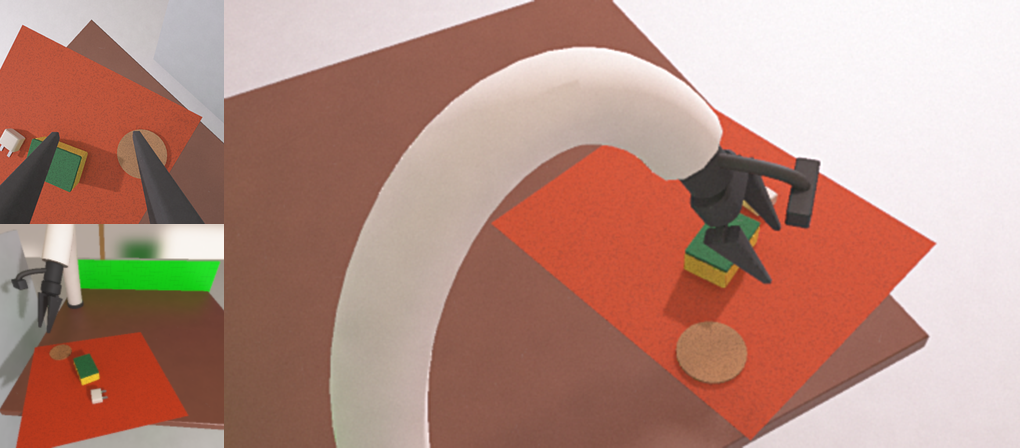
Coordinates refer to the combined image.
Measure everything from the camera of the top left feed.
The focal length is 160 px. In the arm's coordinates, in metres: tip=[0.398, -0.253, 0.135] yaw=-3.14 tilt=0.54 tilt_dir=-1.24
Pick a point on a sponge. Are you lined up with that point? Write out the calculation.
Sponge: at (63, 165)
Where the gripper would land: (118, 125)
Gap right in the picture: about -0.088 m
Gap up in the picture: about -0.064 m
Picture right, in the arm's axes = (cos(yaw), sin(yaw)) = (cos(-3.14), sin(-3.14)) = (-1.000, -0.002)
Picture up, in the arm's axes = (-sin(yaw), cos(yaw)) = (0.002, -1.000)
Move = gap right * picture right + gap up * picture up = -0.088 * (-1.000, -0.002) + (-0.064) * (0.002, -1.000) = (0.088, 0.064) m
Target = tip + move = (0.398, -0.253) + (0.088, 0.064) = (0.486, -0.189) m
Length of the move = sqrt(0.088^2 + 0.064^2) = 0.109 m
Lined up (within 0.02 m)? 0.109 >= 0.02, so no
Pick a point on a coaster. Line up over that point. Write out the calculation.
Coaster: at (129, 153)
Where the gripper would land: (118, 125)
Gap right in the picture: about 0.020 m
Gap up in the picture: about -0.050 m
Picture right, in the arm's axes = (cos(yaw), sin(yaw)) = (cos(-3.14), sin(-3.14)) = (-1.000, -0.002)
Picture up, in the arm's axes = (-sin(yaw), cos(yaw)) = (0.002, -1.000)
Move = gap right * picture right + gap up * picture up = 0.020 * (-1.000, -0.002) + (-0.050) * (0.002, -1.000) = (-0.020, 0.050) m
Target = tip + move = (0.398, -0.253) + (-0.020, 0.050) = (0.378, -0.203) m
Length of the move = sqrt((-0.020)^2 + 0.050^2) = 0.054 m
Lined up to begin with (within 0.02 m)? 0.054 >= 0.02, so no
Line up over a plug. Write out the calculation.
Plug: at (11, 141)
Where the gripper would land: (118, 125)
Gap right in the picture: about -0.208 m
Gap up in the picture: about -0.030 m
Picture right, in the arm's axes = (cos(yaw), sin(yaw)) = (cos(-3.14), sin(-3.14)) = (-1.000, -0.002)
Picture up, in the arm's axes = (-sin(yaw), cos(yaw)) = (0.002, -1.000)
Move = gap right * picture right + gap up * picture up = -0.208 * (-1.000, -0.002) + (-0.030) * (0.002, -1.000) = (0.208, 0.030) m
Target = tip + move = (0.398, -0.253) + (0.208, 0.030) = (0.606, -0.223) m
Length of the move = sqrt(0.208^2 + 0.030^2) = 0.210 m
Lined up to begin with (within 0.02 m)? 0.210 >= 0.02, so no
